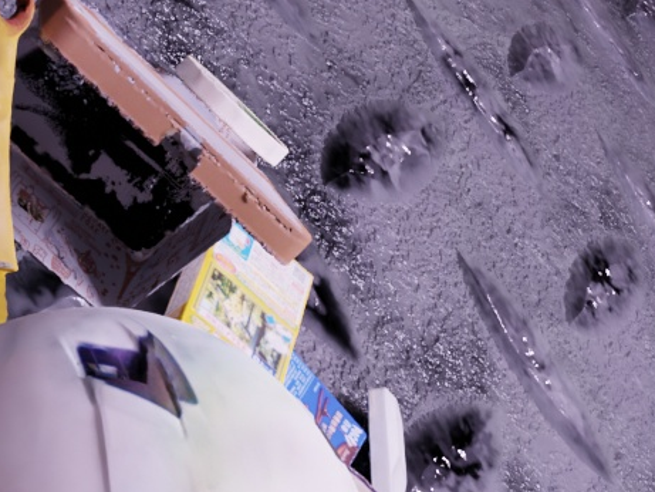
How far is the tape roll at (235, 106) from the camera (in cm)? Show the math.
Edge pixels: (180, 61), (280, 161)
Real size ≈ 8.7 cm
Size in the image = √((280 − 180)² + (161 − 61)²) = 141 px
Focal length ≈ 1300 px
Depth = focal length × real size / size in the image = 1300 × 8.7 / 141 = 80.2 cm
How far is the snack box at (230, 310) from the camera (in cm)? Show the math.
Edge pixels: (179, 274), (296, 341)
Real size ≈ 9.2 cm
Size in the image = √((296 − 179)² + (341 − 274)²) = 135 px
Depth = focal length × real size / size in the image = 1300 × 9.2 / 135 = 88.6 cm
